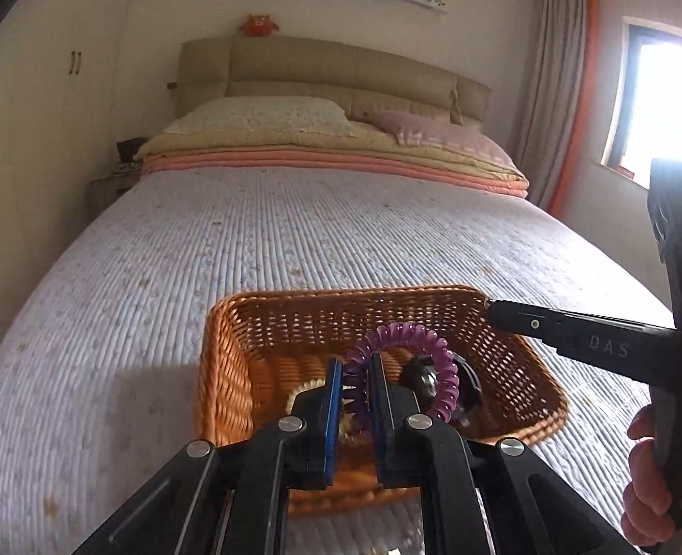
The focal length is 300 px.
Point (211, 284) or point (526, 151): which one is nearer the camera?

Point (211, 284).

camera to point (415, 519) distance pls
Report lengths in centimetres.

16.0 cm.

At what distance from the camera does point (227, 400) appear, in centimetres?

18.8 cm.

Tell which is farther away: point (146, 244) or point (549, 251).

Point (549, 251).

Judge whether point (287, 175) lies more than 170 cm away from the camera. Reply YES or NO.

NO.

